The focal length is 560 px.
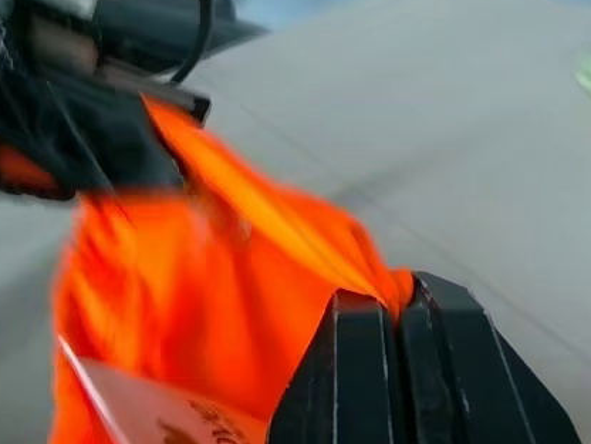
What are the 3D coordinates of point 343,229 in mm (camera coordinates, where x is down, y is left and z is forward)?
(1, -8, 95)

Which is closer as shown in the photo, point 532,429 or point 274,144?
point 532,429

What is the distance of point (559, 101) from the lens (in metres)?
0.468

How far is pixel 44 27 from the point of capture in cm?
17.0

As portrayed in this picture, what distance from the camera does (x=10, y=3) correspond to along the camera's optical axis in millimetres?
162

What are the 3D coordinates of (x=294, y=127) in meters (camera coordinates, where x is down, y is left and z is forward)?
(-0.085, 0.000, 0.511)

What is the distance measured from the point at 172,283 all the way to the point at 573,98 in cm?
43.6

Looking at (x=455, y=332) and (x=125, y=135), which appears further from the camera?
(x=125, y=135)

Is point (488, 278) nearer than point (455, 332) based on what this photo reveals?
No

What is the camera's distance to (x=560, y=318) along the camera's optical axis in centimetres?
29.9

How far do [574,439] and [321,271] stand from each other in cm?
4.5

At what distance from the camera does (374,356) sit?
0.223 ft

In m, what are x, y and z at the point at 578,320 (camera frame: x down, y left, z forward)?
(0.054, -0.156, 0.296)

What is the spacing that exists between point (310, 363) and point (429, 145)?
40.3 cm

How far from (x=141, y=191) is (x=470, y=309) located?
0.085m

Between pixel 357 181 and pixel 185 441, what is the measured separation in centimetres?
33.5

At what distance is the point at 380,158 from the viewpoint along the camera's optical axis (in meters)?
0.449

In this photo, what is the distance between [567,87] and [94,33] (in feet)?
1.414

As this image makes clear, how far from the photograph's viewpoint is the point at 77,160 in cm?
13.5

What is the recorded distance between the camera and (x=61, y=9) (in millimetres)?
172

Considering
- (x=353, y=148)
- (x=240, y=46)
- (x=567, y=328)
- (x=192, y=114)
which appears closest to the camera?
(x=192, y=114)

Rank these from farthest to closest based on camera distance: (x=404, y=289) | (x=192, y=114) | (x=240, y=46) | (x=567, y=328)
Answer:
(x=240, y=46)
(x=567, y=328)
(x=192, y=114)
(x=404, y=289)

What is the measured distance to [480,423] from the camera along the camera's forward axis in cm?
5.9
